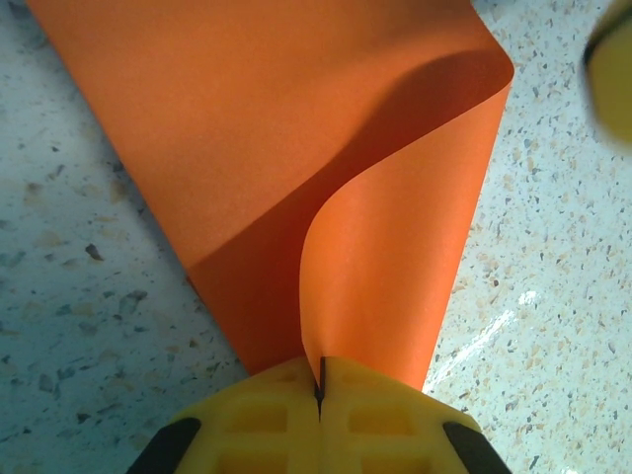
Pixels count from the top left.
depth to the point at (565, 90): 12 cm
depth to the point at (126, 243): 8 cm
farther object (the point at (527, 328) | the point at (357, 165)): The point at (527, 328)
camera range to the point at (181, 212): 8 cm
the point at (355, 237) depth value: 9 cm
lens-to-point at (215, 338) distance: 8 cm
